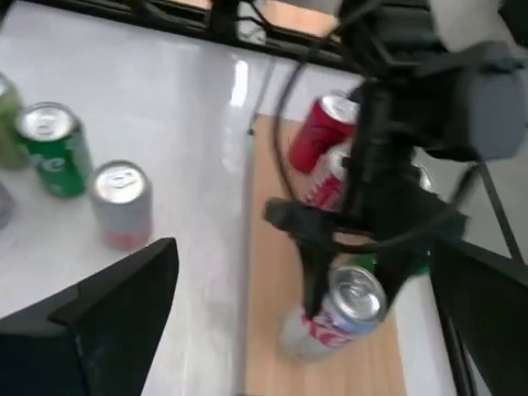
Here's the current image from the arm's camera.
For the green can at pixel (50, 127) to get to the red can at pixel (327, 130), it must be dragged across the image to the right.
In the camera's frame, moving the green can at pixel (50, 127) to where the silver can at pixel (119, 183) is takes 7.7 cm to the right, 6.0 cm down and 0.4 cm back.
